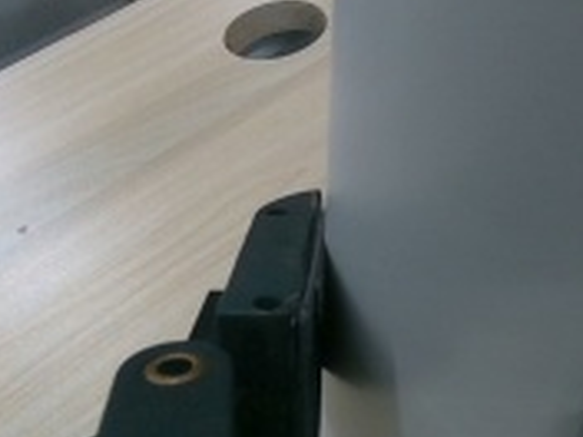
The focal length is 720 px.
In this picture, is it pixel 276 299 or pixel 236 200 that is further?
pixel 236 200

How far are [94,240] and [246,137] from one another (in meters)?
0.071

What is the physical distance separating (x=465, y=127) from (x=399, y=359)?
0.031m

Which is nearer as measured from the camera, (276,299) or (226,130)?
(276,299)

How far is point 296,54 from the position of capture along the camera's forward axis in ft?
1.072

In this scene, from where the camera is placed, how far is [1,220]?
289mm

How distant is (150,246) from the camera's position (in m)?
0.263

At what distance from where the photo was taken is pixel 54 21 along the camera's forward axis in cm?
174.8

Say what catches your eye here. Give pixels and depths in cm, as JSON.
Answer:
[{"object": "white lamp stem", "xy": [531, 134], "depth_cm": 5.7}]

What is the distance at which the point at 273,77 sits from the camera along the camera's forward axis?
0.318m

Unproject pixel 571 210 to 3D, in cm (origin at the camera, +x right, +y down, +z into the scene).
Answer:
(2.4, -0.1, 5.9)

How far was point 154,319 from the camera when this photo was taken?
24.0 cm

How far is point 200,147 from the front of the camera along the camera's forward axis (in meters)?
0.295

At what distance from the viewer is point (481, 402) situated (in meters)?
0.076

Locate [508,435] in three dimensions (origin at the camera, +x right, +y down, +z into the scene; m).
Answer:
(0.024, 0.024, 0.077)

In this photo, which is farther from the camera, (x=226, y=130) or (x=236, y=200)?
(x=226, y=130)

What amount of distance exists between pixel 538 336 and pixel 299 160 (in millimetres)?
213

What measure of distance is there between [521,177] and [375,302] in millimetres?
26
